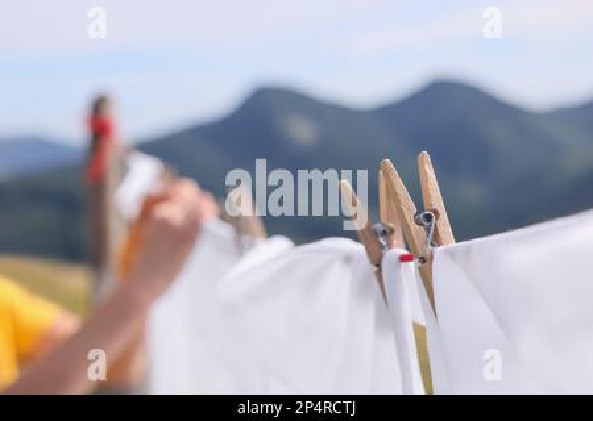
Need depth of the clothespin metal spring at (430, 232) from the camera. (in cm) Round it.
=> 72
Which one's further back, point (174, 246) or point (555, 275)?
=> point (174, 246)
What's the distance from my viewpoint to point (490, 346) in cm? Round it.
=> 70
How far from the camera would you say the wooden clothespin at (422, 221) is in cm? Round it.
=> 72
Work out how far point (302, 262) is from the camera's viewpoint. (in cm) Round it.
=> 88
